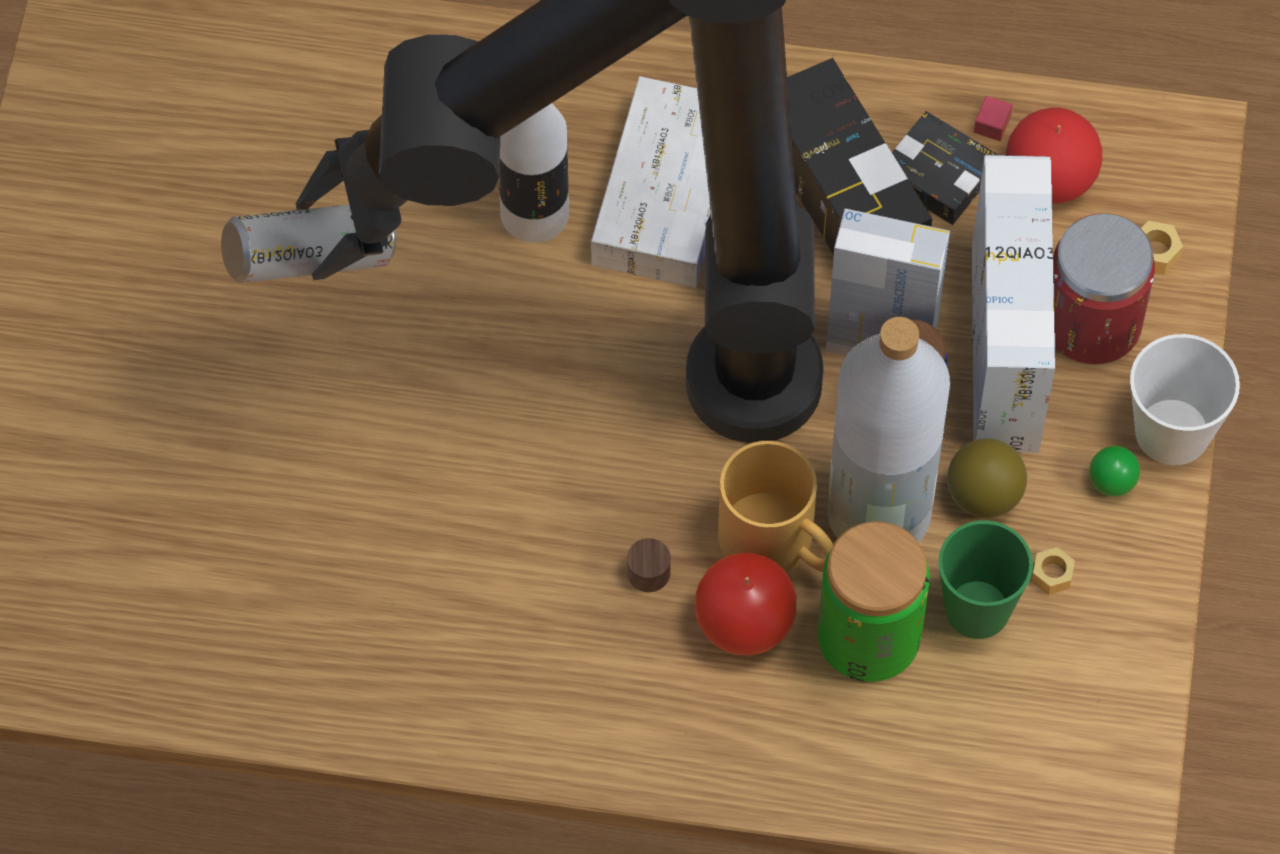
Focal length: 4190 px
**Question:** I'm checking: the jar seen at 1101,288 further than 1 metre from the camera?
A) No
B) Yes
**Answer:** B

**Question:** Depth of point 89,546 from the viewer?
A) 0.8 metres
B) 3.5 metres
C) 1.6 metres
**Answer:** B

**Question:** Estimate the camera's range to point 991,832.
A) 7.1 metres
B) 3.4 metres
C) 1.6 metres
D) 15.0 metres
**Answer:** B

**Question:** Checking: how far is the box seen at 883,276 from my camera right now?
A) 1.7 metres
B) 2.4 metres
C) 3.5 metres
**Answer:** C

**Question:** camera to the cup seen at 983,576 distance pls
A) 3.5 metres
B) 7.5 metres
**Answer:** A

